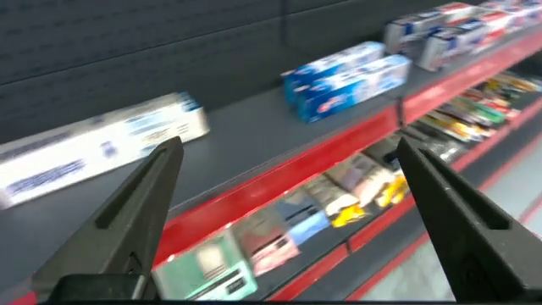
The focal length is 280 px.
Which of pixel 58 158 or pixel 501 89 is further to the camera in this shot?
pixel 501 89

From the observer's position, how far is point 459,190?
0.304ft

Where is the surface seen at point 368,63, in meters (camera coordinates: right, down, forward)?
(0.151, -0.143, 0.428)

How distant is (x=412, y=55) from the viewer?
52.4 cm

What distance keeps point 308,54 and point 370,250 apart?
33.28 inches

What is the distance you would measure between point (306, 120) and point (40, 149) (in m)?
0.31

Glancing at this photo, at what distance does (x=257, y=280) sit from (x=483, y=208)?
62.4 cm

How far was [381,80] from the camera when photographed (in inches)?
16.40

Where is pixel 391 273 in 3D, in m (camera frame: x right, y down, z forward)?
(0.506, 0.483, 1.162)

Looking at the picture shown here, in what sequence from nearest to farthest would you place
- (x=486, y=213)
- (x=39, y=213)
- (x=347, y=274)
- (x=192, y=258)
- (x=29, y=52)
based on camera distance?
(x=486, y=213), (x=39, y=213), (x=29, y=52), (x=192, y=258), (x=347, y=274)

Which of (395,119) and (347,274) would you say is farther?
(347,274)

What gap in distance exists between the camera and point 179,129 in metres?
0.36

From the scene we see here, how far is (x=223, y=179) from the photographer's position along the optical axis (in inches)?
12.52

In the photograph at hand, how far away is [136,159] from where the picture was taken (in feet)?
1.16

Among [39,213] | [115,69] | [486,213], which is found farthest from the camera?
[115,69]

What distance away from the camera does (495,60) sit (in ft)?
1.78

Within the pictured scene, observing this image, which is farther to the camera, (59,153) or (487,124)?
(487,124)

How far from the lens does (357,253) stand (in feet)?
3.59

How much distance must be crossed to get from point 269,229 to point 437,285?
0.87 m

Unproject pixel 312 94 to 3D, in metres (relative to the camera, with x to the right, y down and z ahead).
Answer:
(0.056, -0.083, 0.372)

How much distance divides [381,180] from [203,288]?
524mm

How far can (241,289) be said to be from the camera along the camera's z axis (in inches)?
24.17

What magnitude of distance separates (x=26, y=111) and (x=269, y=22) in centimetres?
46.1
